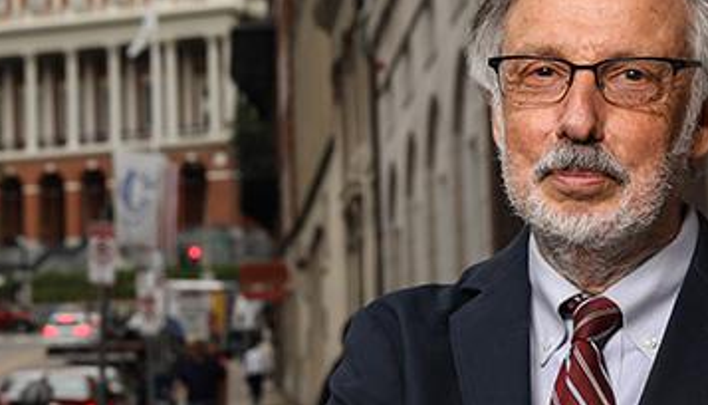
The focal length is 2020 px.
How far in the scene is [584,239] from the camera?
2631mm

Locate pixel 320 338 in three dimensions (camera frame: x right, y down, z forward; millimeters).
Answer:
(-751, 3017, 44863)

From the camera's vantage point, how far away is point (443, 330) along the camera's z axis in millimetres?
2799

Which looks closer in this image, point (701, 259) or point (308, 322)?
point (701, 259)

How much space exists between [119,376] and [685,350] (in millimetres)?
34685

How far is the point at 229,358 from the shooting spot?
249ft

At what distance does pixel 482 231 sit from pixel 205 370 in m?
9.13

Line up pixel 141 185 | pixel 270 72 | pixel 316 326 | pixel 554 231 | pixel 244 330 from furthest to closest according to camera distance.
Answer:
pixel 244 330 > pixel 270 72 > pixel 316 326 > pixel 141 185 > pixel 554 231

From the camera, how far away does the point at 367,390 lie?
8.97 ft

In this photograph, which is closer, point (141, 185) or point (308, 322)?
point (141, 185)

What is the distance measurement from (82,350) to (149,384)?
65.9 feet

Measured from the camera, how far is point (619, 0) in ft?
8.86

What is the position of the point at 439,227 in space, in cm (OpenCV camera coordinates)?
(96, 28, 2296)

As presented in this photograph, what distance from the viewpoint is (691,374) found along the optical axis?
257 centimetres

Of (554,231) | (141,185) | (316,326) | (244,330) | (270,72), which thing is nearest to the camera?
(554,231)

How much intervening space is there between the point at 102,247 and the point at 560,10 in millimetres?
16034

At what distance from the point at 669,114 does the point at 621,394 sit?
372mm

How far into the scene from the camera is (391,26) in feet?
90.1

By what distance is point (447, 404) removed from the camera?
106 inches

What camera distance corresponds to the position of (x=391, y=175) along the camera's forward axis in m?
28.7

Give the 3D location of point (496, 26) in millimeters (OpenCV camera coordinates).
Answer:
(200, -246, 2839)

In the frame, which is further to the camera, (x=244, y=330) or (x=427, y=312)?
(x=244, y=330)

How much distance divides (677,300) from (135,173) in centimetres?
1964
